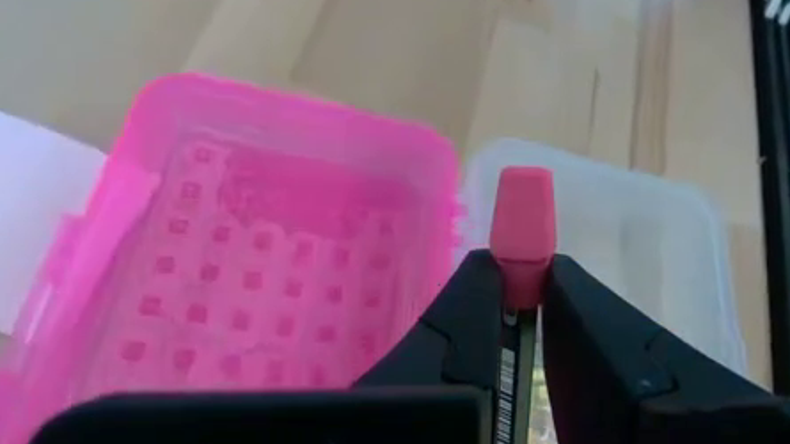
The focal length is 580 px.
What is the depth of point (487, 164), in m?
0.300
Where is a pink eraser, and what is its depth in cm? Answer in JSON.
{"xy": [522, 235], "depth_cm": 10.1}
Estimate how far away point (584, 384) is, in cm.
7.2
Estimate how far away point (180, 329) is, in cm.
21.8
